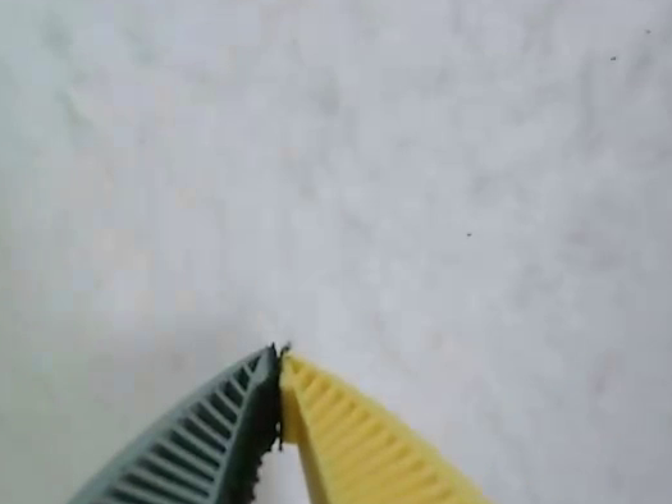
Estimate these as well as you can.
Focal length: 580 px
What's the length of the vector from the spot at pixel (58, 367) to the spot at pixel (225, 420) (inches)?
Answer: approximately 2.4 in
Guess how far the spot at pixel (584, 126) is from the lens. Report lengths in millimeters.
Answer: approximately 147 mm
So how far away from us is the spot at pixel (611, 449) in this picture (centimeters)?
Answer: approximately 13.3 cm
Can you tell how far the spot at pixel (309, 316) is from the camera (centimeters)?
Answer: approximately 14.1 cm
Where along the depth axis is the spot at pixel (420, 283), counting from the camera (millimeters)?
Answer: approximately 142 mm
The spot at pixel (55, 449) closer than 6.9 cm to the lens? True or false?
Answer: false
